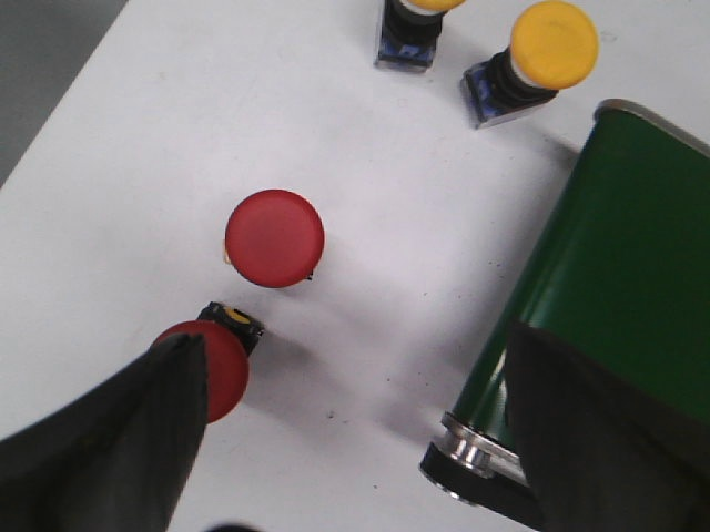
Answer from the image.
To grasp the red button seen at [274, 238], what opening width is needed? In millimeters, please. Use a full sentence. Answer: A gripper closing on the red button seen at [274, 238] needs an opening of about 38 mm.
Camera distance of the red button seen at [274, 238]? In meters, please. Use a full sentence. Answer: The distance from the camera to the red button seen at [274, 238] is 0.21 m.
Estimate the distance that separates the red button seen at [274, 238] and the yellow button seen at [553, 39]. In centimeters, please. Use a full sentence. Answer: The distance separating the red button seen at [274, 238] and the yellow button seen at [553, 39] is roughly 14 cm.
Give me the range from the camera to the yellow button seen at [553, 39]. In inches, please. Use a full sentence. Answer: In camera coordinates, the yellow button seen at [553, 39] has a depth of 9 in.
